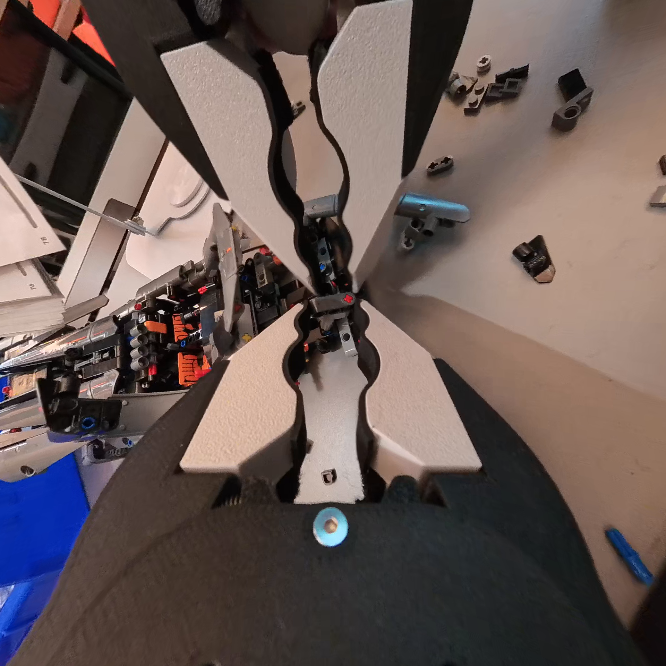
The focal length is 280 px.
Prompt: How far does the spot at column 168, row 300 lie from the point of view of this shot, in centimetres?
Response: The camera is 20.9 centimetres from the spot at column 168, row 300.

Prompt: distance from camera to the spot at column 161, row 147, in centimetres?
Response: 36.2 centimetres from the camera.

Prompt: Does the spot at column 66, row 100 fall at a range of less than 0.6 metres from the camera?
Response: no

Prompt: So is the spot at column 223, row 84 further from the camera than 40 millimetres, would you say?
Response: yes

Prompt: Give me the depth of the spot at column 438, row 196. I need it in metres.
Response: It's 0.171 metres away.

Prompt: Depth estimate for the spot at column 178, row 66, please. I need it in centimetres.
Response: Roughly 7.5 centimetres.

